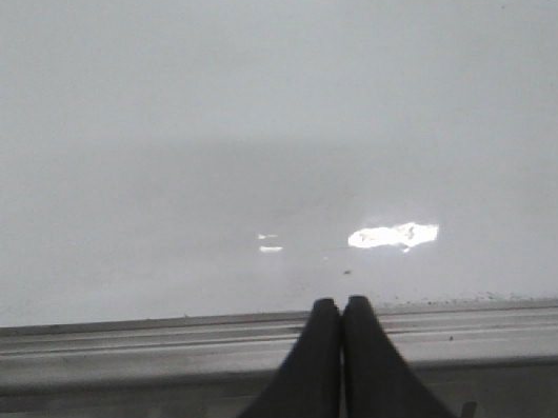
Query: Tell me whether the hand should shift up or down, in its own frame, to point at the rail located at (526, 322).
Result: In the gripper's frame, pointing straight at the rail located at (526, 322) requires the gripper to move down.
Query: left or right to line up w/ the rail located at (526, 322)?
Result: To center on the rail located at (526, 322), the arm must translate right.
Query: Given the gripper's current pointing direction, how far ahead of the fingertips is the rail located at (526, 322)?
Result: The approach depth from the fingertips to the rail located at (526, 322) is about 1.7 in.
